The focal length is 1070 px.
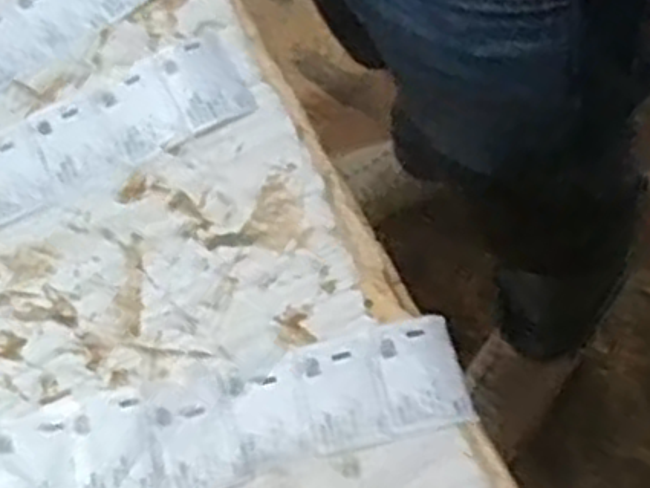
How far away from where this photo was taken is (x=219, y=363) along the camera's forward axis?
1.926 ft

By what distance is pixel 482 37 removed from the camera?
0.656 metres

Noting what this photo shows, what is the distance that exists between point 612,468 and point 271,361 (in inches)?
34.42

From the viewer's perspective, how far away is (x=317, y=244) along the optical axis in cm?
60.9

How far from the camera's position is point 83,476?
56.7cm

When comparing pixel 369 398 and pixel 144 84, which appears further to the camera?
pixel 144 84

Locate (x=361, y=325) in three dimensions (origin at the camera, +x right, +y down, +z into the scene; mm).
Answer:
(20, 44, 588)

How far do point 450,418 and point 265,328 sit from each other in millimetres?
112

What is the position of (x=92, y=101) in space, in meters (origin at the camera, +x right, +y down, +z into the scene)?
(-0.142, -0.087, 0.654)

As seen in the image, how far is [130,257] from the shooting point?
61.6cm

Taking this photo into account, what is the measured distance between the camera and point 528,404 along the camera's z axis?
1310 mm

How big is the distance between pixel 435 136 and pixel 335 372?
0.273 metres

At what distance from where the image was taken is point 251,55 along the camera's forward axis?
2.169 feet

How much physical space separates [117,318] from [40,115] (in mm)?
141

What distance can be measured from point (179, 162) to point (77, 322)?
11.0 cm

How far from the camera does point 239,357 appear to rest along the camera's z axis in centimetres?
58.8

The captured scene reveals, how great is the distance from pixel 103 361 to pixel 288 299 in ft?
0.351

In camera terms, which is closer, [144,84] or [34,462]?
[34,462]

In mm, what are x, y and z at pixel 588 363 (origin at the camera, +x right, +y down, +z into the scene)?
(341, 154, 1387)

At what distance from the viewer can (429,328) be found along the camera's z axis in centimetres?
58.7
